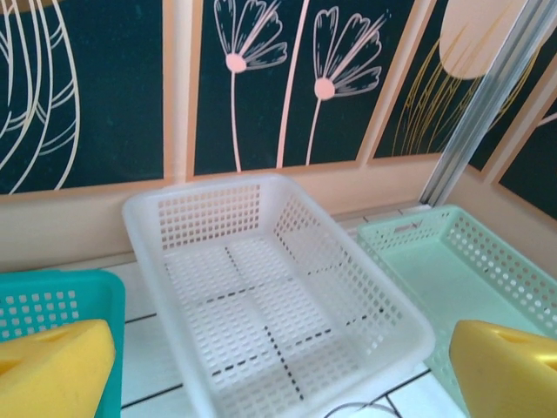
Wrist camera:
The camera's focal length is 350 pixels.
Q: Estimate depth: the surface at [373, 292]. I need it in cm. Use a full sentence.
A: The depth of the surface at [373, 292] is 45.2 cm.
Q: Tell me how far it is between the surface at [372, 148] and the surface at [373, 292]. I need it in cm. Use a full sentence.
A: The distance of the surface at [372, 148] from the surface at [373, 292] is about 30.3 cm.
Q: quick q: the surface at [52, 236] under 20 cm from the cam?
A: no
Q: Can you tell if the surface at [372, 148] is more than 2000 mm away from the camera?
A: no
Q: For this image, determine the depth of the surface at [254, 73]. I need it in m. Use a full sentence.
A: The z-distance from the camera to the surface at [254, 73] is 0.449 m.
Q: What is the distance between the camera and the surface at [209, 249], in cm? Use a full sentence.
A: The distance between the lens and the surface at [209, 249] is 54.3 cm.
